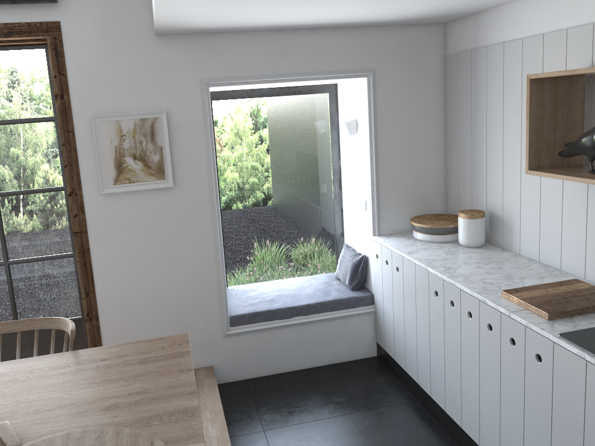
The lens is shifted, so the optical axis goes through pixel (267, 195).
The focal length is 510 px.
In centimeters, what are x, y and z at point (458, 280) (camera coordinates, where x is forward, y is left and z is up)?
(259, -96, -43)

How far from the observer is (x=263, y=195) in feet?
13.0

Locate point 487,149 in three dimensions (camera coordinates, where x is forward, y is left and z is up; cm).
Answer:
(312, -133, 28)

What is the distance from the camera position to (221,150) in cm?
384

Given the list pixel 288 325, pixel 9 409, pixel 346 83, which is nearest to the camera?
pixel 9 409

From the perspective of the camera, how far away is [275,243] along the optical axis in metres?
4.04

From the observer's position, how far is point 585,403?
1811 millimetres

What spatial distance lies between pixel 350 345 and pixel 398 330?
481 mm

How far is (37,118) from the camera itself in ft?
10.2

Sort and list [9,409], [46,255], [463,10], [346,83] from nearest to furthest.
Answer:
[9,409]
[463,10]
[46,255]
[346,83]

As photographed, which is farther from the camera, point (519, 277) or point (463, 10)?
point (463, 10)

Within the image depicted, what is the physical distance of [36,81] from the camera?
3.10m

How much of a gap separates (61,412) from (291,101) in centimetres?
278

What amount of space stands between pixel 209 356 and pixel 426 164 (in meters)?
1.97

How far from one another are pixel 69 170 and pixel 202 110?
0.87 m

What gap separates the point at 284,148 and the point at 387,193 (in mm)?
879

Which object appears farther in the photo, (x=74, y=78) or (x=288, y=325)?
(x=288, y=325)

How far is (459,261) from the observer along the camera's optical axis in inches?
113

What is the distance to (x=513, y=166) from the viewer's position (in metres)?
2.90

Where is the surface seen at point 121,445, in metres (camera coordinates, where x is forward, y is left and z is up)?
(1.44, 0.41, -0.70)

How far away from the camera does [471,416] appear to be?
2539mm

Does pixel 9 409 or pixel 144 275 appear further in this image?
pixel 144 275

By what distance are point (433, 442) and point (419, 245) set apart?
113 cm
